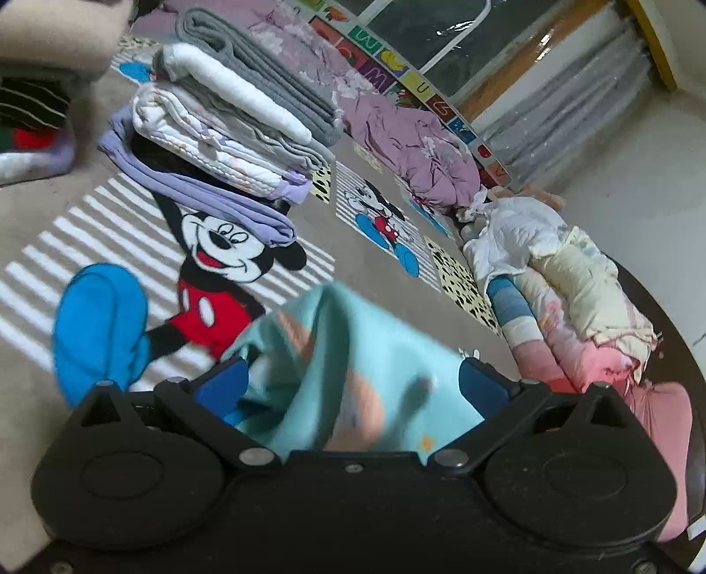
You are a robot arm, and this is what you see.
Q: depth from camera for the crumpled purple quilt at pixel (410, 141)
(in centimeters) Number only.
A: 134.6
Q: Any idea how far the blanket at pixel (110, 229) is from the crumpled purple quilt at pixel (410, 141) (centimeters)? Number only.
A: 133.9
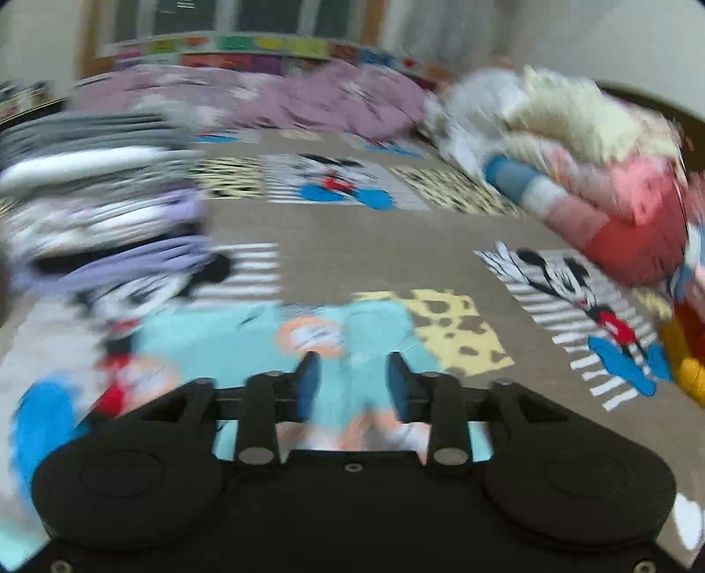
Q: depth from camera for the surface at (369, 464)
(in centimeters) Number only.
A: 6.2
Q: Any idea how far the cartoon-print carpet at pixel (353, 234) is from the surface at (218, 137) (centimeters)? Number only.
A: 72.0
